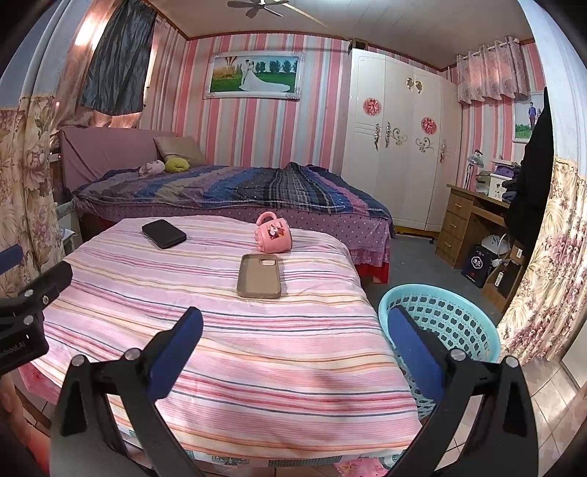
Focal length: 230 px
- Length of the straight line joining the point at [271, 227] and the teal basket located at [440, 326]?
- The straight-line distance between the point at [271, 227] and the teal basket located at [440, 326] is 449 millimetres.
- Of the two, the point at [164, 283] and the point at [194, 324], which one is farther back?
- Of the point at [164, 283] and the point at [194, 324], the one farther from the camera is the point at [164, 283].
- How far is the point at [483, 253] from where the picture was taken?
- Measured from the camera, the point at [483, 253] is 1403 millimetres away.
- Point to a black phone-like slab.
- [163, 233]
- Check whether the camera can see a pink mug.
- Yes
